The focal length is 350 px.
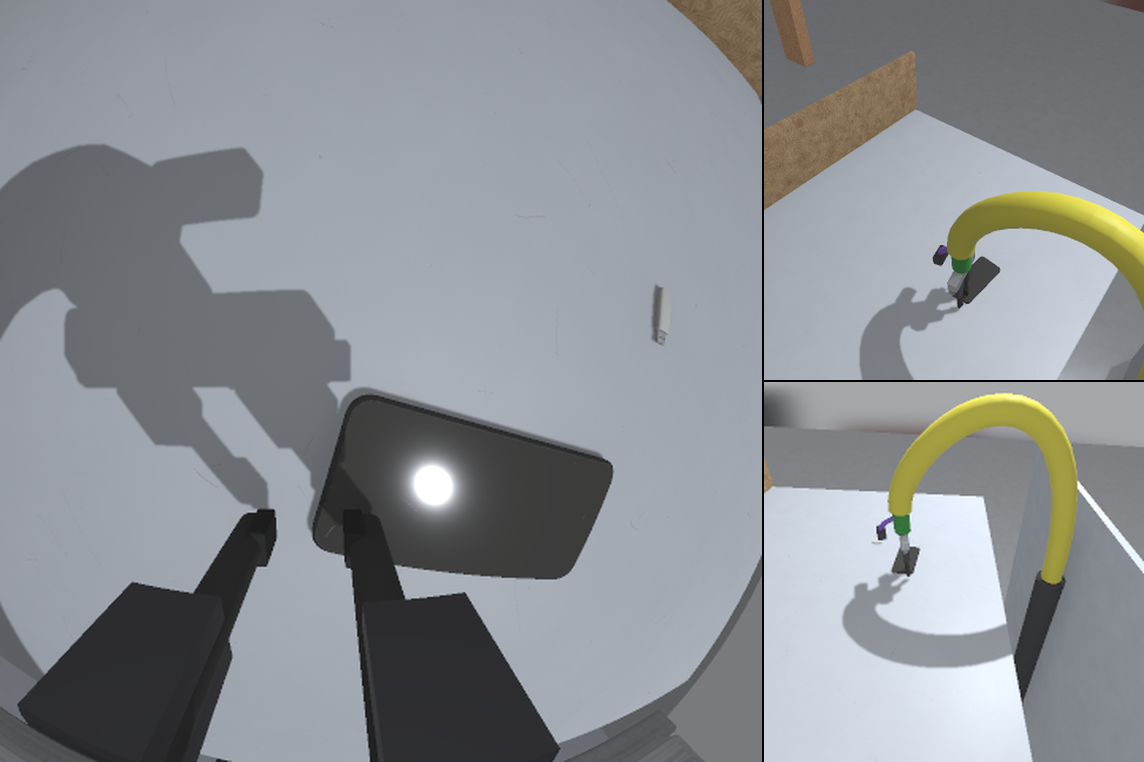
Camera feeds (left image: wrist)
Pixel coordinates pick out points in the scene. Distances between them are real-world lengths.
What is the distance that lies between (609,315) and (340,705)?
27.7 centimetres

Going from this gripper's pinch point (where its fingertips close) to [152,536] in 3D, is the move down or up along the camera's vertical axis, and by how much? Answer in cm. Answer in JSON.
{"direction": "down", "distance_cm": 1.9}

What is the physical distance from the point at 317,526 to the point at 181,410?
75 mm

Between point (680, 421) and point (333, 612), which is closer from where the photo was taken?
point (333, 612)

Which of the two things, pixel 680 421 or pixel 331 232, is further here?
pixel 680 421

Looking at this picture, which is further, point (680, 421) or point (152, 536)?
point (680, 421)

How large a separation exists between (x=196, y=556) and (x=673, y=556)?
0.329 m

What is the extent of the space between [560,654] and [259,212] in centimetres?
32.6

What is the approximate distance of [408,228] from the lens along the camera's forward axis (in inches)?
5.45

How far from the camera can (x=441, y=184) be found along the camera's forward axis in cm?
13.9

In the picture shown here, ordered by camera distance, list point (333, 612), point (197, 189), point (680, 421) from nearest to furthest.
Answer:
point (197, 189) → point (333, 612) → point (680, 421)

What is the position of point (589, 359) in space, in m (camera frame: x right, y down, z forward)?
(0.105, -0.011, 0.156)

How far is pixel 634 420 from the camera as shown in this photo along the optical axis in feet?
0.541

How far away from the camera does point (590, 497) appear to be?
0.507 feet

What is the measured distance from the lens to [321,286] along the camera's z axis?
0.445ft

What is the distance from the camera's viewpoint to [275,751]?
0.156 metres

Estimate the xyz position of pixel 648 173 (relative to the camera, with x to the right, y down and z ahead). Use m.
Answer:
(0.180, -0.132, 0.157)

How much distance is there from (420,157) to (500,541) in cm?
17.9

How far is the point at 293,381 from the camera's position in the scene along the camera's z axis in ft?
0.450

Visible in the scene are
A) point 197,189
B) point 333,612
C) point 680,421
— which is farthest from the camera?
point 680,421

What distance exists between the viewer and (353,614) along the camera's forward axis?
0.493 feet

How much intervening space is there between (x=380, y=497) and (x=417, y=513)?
0.060ft

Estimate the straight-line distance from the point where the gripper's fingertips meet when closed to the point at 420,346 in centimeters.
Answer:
8.4

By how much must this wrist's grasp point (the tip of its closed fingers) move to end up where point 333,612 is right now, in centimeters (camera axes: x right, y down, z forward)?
(0.7, 5.9, 2.1)

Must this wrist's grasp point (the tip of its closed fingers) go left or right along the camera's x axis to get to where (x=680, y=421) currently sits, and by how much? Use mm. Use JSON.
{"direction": "right", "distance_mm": 224}

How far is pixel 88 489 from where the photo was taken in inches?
4.95

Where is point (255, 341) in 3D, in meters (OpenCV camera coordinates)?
(-0.050, -0.016, 0.133)
